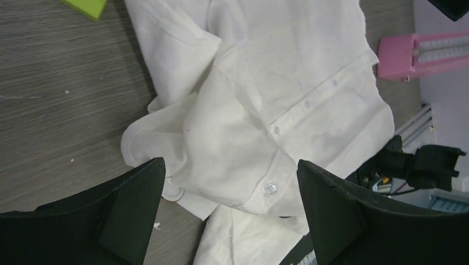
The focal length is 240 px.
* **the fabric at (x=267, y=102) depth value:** 38.7 centimeters
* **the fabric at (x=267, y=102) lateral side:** Right
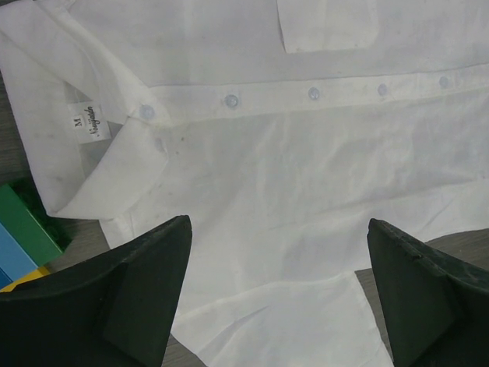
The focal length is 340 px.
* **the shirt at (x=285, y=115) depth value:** 33.4 centimeters
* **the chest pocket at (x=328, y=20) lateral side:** Right
